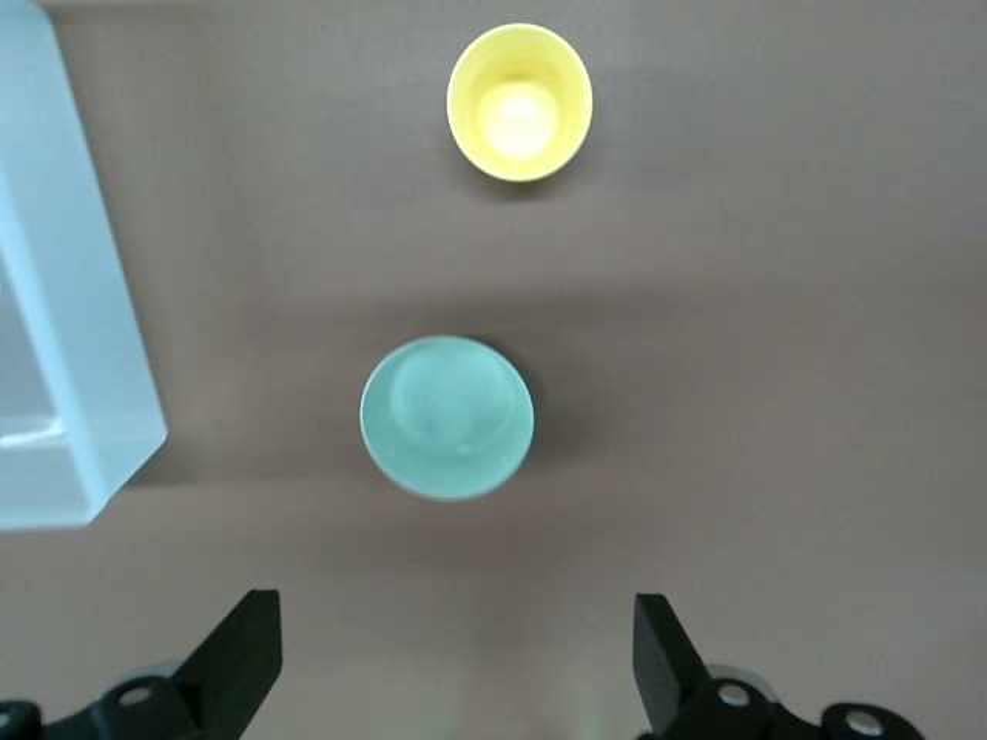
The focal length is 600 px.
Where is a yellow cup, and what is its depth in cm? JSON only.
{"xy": [518, 100], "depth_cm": 36.9}
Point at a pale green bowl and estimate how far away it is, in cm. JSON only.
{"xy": [448, 412], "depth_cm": 45.5}
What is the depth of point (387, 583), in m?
0.517
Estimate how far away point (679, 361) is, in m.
0.447
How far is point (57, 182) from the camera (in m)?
0.365
